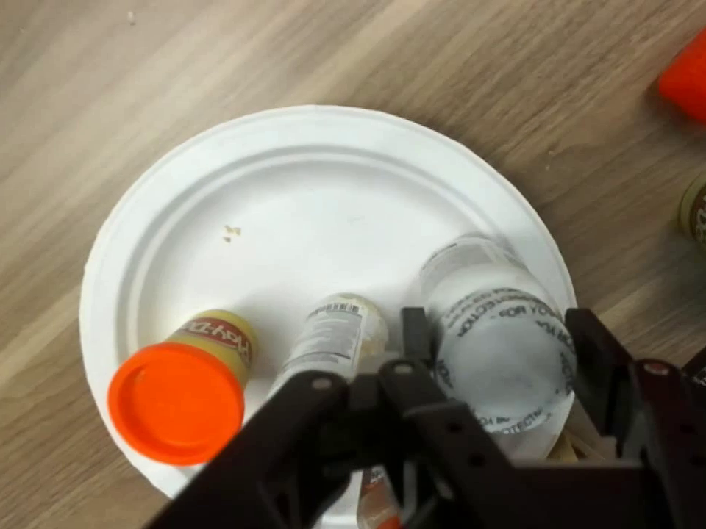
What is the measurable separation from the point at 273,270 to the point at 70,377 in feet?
0.396

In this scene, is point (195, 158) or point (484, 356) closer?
point (484, 356)

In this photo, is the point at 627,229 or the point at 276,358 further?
the point at 276,358

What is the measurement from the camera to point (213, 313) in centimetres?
25.4

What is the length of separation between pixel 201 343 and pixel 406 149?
112 mm

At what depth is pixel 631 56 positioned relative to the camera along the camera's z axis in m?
0.206

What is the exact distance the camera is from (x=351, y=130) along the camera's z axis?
21.2cm

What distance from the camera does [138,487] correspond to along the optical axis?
298 millimetres

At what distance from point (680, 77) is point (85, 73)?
0.233 metres

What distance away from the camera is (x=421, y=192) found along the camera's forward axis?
22.7 cm

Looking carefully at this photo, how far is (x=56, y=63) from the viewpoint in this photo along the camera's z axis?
9.23 inches

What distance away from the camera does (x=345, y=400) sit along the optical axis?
0.388ft

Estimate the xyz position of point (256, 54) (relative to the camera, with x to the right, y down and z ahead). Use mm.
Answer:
(-39, -85, 223)

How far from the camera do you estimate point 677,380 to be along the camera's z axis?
4.51 inches

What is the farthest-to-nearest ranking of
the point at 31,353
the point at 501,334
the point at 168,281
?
the point at 31,353 > the point at 168,281 > the point at 501,334

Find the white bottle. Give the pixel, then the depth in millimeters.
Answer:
(504, 359), 144 millimeters

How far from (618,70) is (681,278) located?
0.314ft

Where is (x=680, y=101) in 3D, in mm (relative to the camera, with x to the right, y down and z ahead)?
(120, -60, 189)

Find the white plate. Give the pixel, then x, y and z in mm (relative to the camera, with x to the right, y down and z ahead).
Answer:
[309, 212], at (-19, -23, 239)
